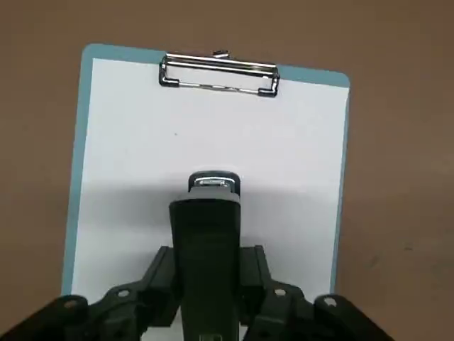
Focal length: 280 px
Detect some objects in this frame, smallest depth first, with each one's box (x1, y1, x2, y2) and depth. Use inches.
blue clipboard: [62, 44, 350, 294]; 8.5 in
white paper sheet: [72, 59, 348, 302]; 8.6 in

